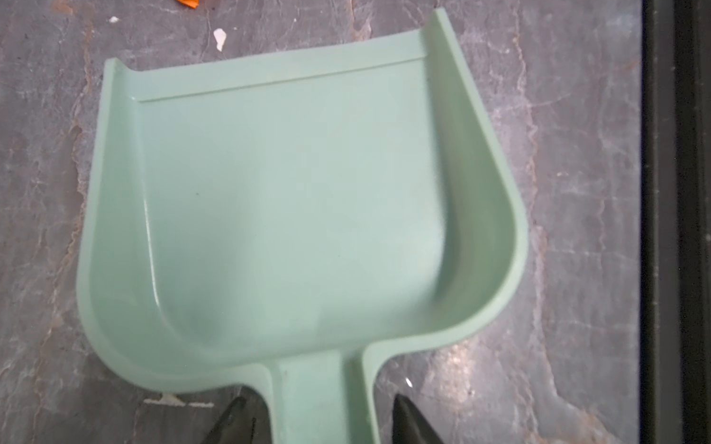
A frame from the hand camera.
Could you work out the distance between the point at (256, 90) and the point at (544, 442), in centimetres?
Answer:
I'd say 16.6 centimetres.
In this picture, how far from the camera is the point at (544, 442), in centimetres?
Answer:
11.5 centimetres from the camera.
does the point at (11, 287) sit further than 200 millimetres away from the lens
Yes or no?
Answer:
no
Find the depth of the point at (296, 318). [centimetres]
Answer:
About 11.7 centimetres from the camera.
